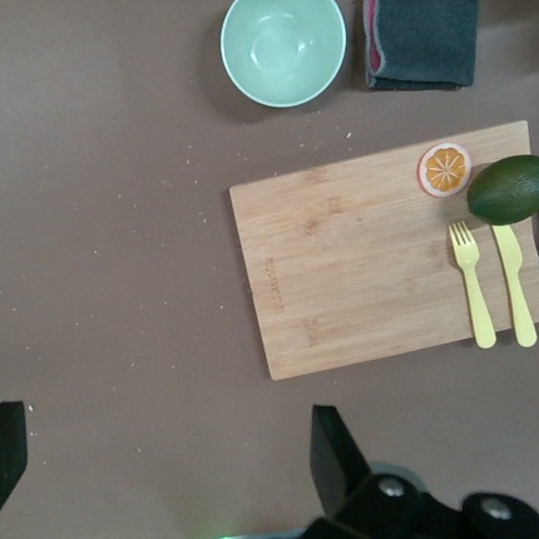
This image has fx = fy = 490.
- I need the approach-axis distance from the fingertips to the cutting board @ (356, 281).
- Around 39 cm
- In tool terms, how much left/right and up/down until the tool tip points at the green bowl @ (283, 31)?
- 9 cm to the right; 23 cm up
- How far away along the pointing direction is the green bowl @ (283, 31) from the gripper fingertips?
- Around 36 cm
